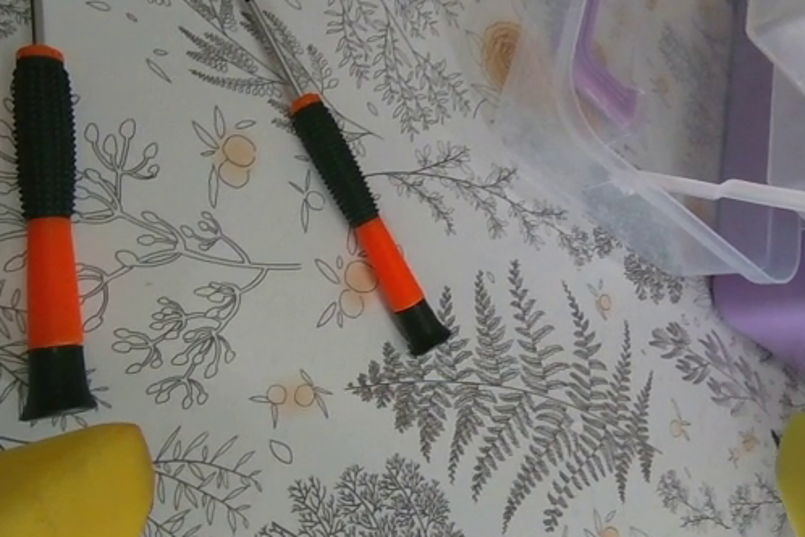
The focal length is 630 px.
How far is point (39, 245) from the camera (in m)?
0.154
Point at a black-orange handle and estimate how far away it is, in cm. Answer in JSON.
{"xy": [314, 125], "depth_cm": 20.8}
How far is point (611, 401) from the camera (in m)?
0.278
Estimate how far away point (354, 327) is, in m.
0.211
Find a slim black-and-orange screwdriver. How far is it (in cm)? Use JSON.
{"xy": [42, 89], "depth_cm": 16.0}
